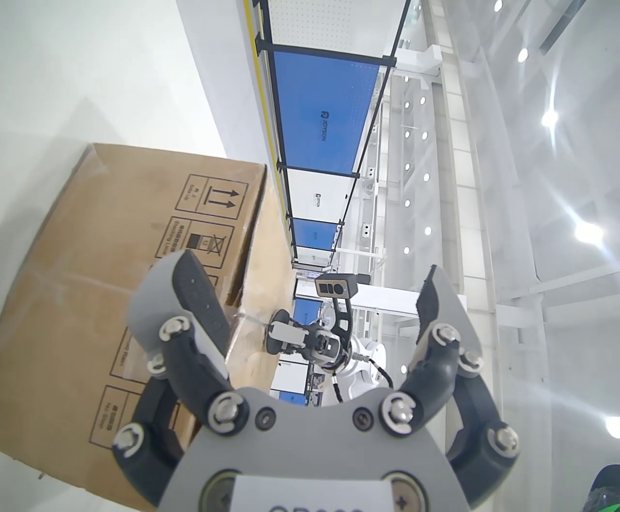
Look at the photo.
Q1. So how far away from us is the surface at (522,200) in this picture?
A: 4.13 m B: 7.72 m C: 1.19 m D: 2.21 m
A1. A

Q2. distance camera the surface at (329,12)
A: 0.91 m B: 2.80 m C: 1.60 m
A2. C

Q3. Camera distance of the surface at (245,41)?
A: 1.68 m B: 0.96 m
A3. A

